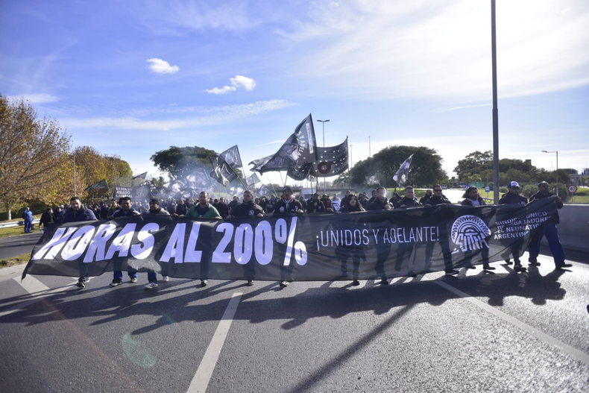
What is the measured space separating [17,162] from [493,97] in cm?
2833

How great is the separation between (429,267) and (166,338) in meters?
4.63

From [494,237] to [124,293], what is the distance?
7.12 meters

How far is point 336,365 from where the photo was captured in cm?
339

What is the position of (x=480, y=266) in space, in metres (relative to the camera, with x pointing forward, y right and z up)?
(7.61, 4.03, -1.52)

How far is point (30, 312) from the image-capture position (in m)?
5.28

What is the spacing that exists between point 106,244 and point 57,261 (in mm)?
852

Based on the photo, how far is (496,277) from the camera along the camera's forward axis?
6.56 meters

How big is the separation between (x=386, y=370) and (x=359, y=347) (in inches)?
21.8

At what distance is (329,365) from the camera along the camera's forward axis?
3.38 metres

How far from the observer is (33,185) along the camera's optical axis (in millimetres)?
24672

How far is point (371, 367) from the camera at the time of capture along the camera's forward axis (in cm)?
331

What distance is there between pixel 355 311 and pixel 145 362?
2.74 meters

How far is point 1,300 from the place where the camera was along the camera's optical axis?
596 centimetres

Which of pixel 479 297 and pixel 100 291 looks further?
pixel 100 291

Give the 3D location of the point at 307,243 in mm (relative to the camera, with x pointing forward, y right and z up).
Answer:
(6270, 233, -839)

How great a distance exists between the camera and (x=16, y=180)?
23.9 meters

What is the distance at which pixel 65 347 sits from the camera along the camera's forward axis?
398cm

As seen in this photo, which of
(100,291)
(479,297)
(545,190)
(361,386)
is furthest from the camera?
(545,190)

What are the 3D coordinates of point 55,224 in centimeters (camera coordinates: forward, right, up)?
(672, -457, -53)

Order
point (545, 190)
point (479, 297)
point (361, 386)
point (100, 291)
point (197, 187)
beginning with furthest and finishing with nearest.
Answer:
point (197, 187)
point (545, 190)
point (100, 291)
point (479, 297)
point (361, 386)

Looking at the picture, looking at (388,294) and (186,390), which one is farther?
(388,294)

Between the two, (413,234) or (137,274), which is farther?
(137,274)
